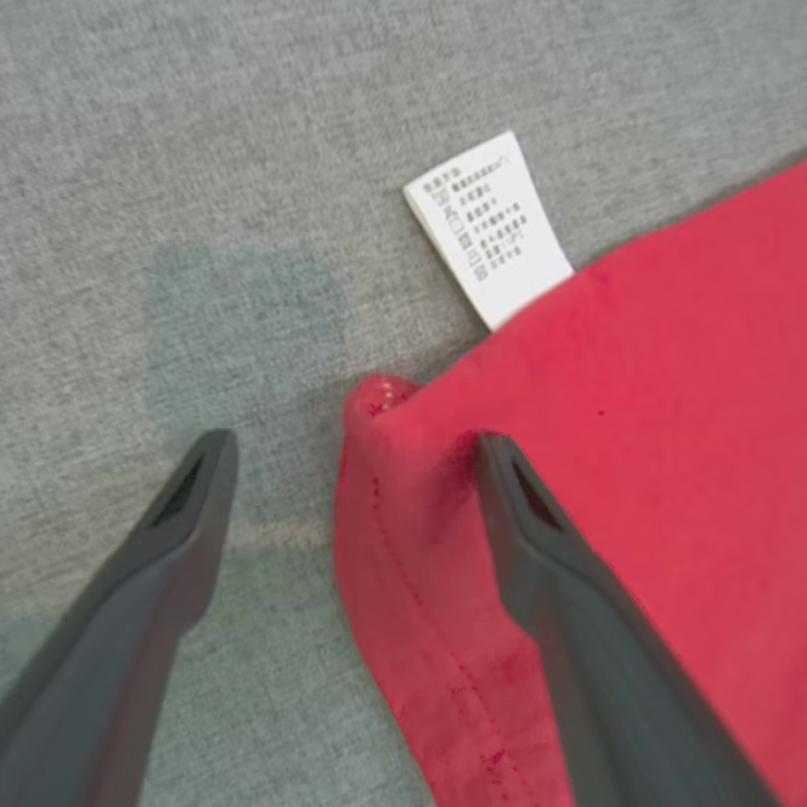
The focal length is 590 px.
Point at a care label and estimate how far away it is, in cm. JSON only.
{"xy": [489, 229], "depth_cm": 11.9}
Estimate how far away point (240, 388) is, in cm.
11.3
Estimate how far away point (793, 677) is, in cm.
14.5
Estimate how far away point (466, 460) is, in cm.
11.9
